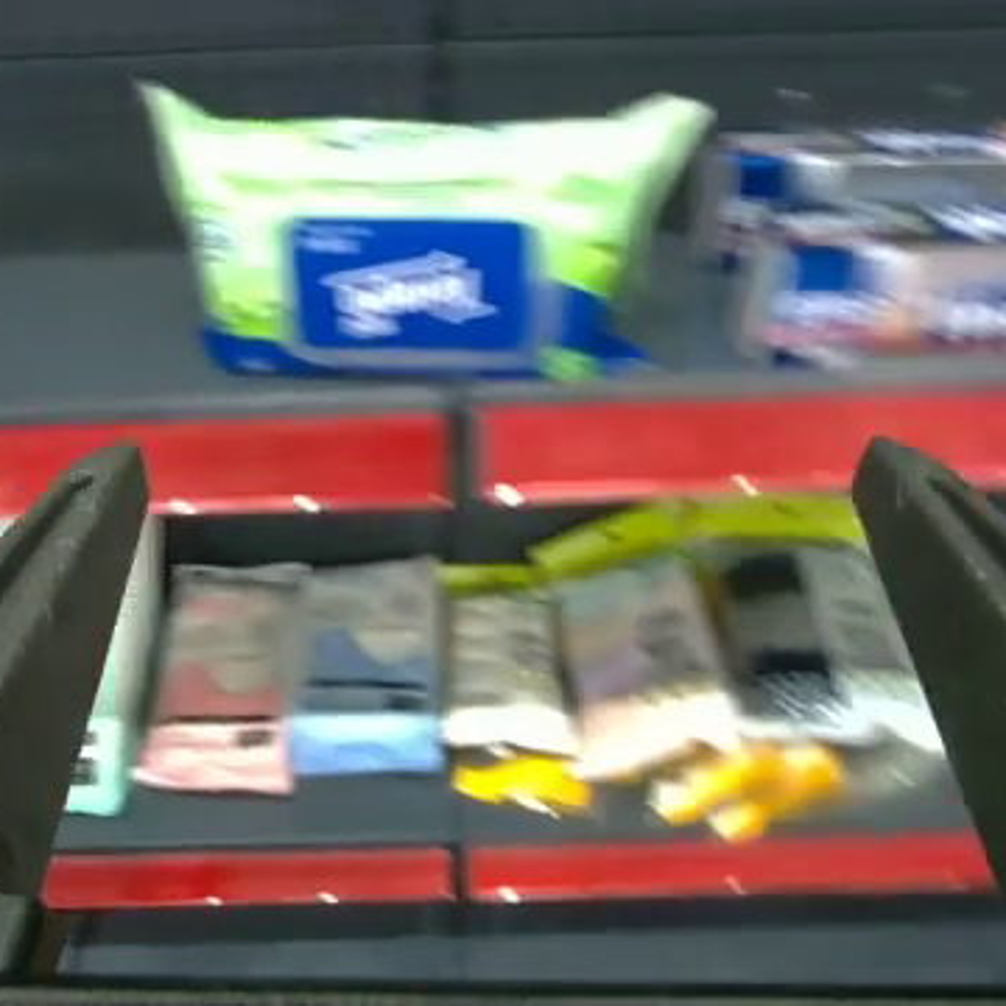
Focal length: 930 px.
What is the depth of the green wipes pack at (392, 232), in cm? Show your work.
True size ≈ 17.7 cm
Endpoints: (188, 228), (641, 238)
Apparent size = √((641 − 188)² + (238 − 228)²) = 453 px
Distance from the camera = focal length × true size ÷ apparent size = 930 × 17.7 ÷ 453 = 36.3 cm
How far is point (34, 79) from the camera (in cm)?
58.6
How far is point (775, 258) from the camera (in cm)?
36.9
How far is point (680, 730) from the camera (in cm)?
66.5
